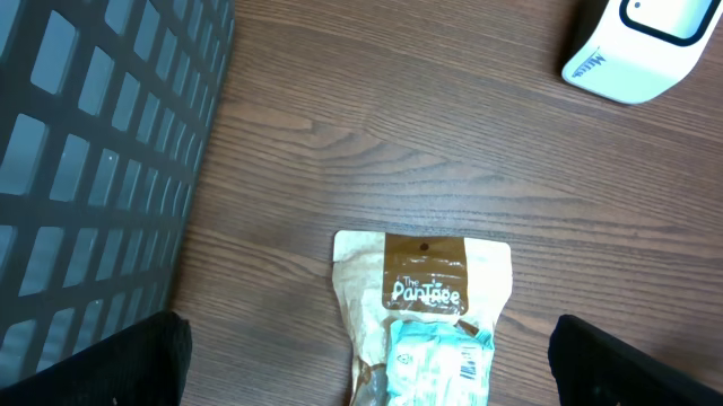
The distance from the fingertips to the snack pouch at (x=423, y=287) is 0.21 m.
